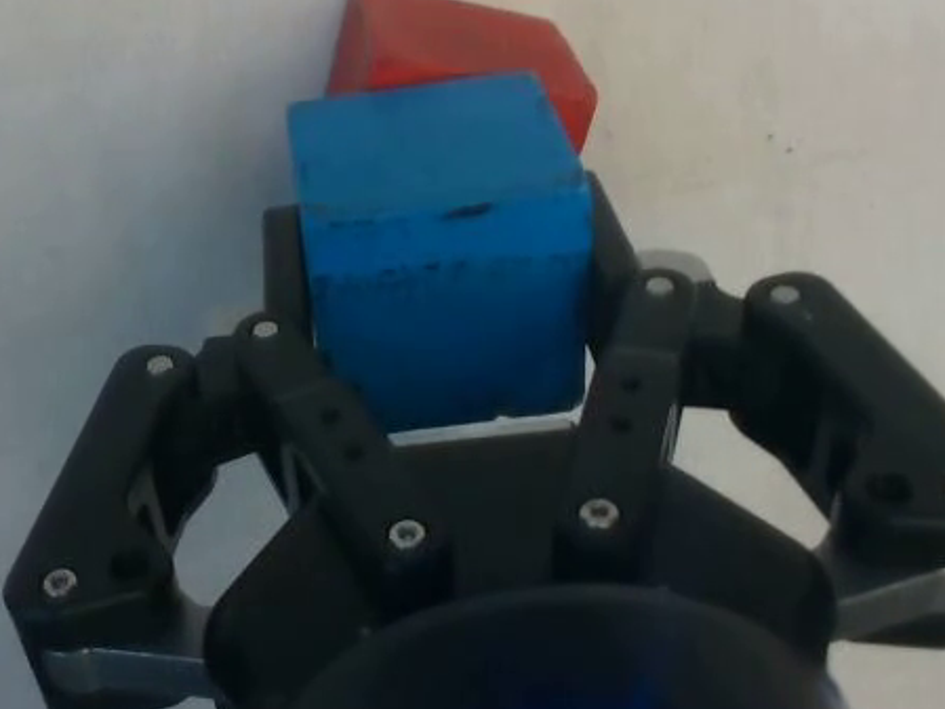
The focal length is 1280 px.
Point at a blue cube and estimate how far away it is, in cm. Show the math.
Location: (474, 299)
Edge pixels: (308, 270), (590, 235)
Span in the image = √((590 − 308)² + (270 − 235)²) = 284 px
True span ≈ 4.4 cm
Distance = focal length × true span / span in the image = 1280 × 4.4 / 284 = 19.8 cm
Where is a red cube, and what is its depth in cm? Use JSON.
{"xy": [403, 36], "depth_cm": 26.5}
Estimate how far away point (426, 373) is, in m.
0.214
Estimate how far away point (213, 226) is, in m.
0.327
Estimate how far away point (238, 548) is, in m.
0.390
